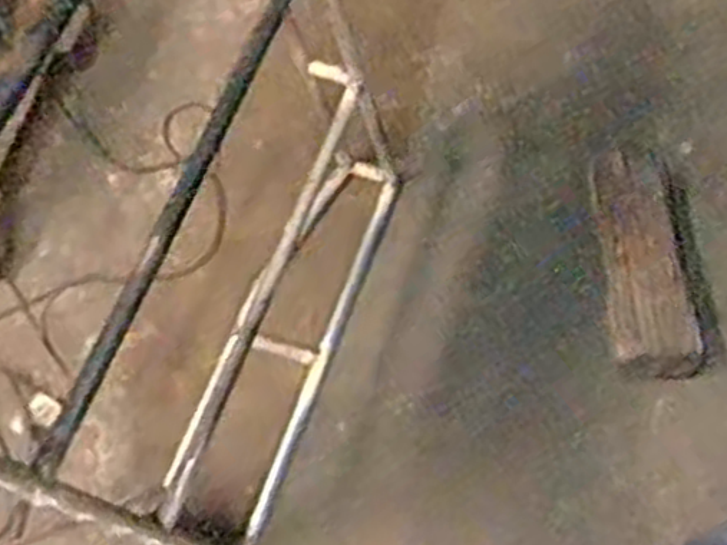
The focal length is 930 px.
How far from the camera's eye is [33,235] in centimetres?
199.6

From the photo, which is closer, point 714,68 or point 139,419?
point 714,68

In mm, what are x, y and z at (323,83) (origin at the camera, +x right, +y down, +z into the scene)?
(-66, -315, 1569)

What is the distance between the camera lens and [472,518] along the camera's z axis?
1.625 meters

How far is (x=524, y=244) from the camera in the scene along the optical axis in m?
1.645

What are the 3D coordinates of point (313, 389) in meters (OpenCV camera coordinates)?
(-0.090, 0.213, 1.721)

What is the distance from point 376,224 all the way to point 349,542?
0.596 m

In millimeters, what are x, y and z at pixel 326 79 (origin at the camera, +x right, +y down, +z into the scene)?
(-60, -318, 1546)

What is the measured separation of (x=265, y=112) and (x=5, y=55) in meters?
0.501

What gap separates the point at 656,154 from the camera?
1625 mm

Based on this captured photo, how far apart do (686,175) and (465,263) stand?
0.435 m

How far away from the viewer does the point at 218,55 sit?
2121mm

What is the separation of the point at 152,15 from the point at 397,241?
76.1cm

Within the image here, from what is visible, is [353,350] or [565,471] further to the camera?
[353,350]

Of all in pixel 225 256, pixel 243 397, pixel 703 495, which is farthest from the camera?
pixel 225 256

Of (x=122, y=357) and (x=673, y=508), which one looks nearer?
(x=673, y=508)

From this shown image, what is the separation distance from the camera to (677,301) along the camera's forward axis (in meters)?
1.544

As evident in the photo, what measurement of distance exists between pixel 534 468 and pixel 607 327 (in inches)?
10.74

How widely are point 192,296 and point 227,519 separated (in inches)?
18.05

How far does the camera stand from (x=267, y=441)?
1.689 meters

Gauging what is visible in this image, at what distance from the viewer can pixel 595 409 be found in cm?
156.0

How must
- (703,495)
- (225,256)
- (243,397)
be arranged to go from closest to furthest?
1. (703,495)
2. (243,397)
3. (225,256)

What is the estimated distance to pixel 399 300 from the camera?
1768 millimetres
